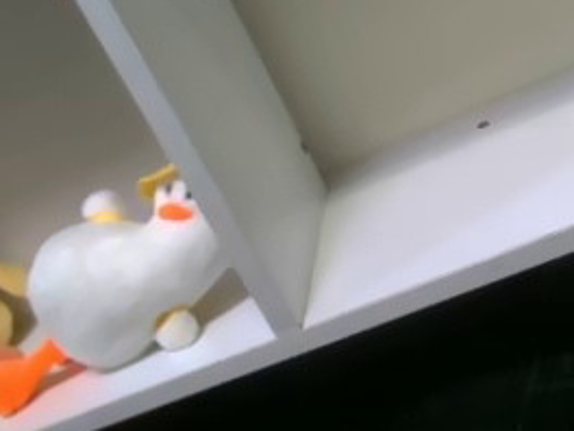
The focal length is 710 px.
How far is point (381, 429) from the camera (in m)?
0.38
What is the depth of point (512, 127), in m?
0.43
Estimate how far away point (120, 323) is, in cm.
35.4
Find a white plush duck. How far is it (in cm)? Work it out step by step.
Position in the image: (120, 275)
Edge pixels: (64, 228), (117, 367)
Span in pixels = √((117 - 64)² + (367 - 228)²) = 149 px
Physical span ≈ 7.6 cm
Depth = focal length × physical span / span in pixels = 710 × 7.6 / 149 = 36.2 cm
